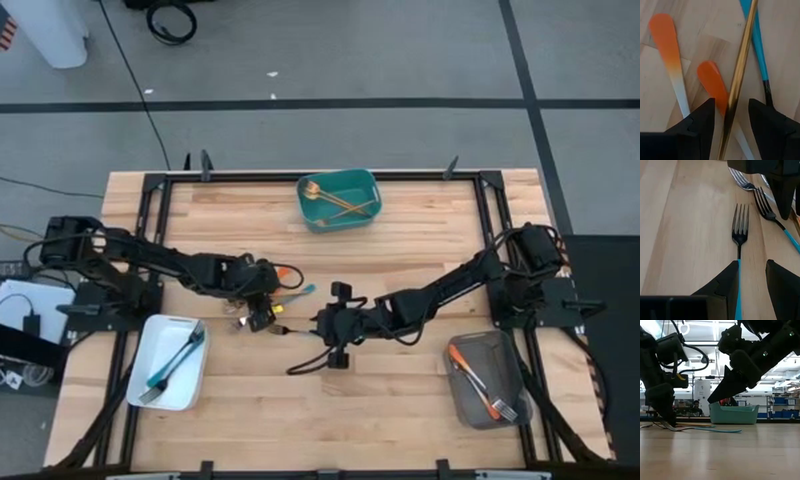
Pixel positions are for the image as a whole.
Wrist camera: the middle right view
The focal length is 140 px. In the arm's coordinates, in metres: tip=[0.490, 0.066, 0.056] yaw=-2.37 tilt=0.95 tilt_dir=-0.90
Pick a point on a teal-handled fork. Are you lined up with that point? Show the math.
Teal-handled fork: at (739, 233)
Spot straight below the gripper: (742, 288)
Offset right in the picture: about -0.005 m
Offset up in the picture: about 0.074 m
Picture right, in the arm's axes = (cos(yaw), sin(yaw)) = (cos(-2.37), sin(-2.37)) = (-0.717, -0.697)
Picture up, in the arm's axes = (-sin(yaw), cos(yaw)) = (0.697, -0.717)
Move = offset right * picture right + offset up * picture up = -0.005 * (-0.717, -0.697) + 0.074 * (0.697, -0.717) = (0.055, -0.050) m
Goal = tip + move = (0.490, 0.066) + (0.055, -0.050) = (0.545, 0.016) m
Length of the move = sqrt(0.055^2 + (-0.050)^2) = 0.074 m
Lined up (within 0.02 m)? 0.074 >= 0.02, so no
